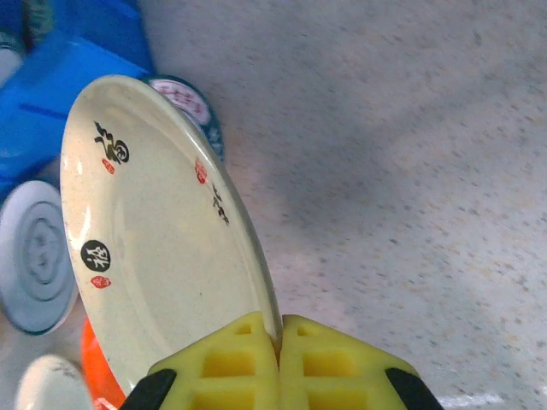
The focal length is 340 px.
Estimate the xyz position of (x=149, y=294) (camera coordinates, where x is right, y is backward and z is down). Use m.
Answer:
(-0.060, -0.159, 0.041)

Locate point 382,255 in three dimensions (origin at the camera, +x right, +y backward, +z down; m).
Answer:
(0.071, -0.220, 0.031)

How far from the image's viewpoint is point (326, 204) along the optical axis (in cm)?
23.9

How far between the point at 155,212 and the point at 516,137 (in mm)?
198

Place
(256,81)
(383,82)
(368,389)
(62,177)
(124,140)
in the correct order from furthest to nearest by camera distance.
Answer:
(256,81)
(383,82)
(62,177)
(124,140)
(368,389)

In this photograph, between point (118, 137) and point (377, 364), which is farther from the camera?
point (118, 137)

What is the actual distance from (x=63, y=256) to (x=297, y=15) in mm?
344

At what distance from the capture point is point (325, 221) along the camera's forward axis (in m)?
0.239

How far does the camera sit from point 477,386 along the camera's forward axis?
0.193m

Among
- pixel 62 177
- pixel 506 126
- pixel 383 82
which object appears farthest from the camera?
pixel 383 82

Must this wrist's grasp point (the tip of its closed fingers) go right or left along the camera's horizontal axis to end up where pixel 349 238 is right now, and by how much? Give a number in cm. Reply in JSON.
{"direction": "right", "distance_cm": 5.0}

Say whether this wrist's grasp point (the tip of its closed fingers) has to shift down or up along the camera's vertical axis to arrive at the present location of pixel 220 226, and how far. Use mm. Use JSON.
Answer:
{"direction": "up", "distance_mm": 28}

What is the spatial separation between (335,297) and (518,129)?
151 millimetres

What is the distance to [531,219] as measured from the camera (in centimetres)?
18.4

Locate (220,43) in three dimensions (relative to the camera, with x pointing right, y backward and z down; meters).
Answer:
(-0.047, -0.287, -0.143)

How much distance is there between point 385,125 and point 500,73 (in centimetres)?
6.9

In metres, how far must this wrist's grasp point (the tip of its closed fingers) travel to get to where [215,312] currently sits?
0.050

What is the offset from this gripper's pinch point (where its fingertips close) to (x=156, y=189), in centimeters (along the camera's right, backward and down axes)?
(-4.9, -4.2, -4.2)

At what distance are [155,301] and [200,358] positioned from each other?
101mm

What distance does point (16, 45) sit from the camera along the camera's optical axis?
39.9 centimetres

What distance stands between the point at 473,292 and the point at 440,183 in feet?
0.222

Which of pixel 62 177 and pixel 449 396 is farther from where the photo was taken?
pixel 449 396

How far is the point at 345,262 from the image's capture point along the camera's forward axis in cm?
23.1

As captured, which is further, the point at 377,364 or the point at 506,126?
the point at 506,126

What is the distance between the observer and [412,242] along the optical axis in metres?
0.212

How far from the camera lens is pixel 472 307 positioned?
0.640ft

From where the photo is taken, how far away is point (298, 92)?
9.90 inches
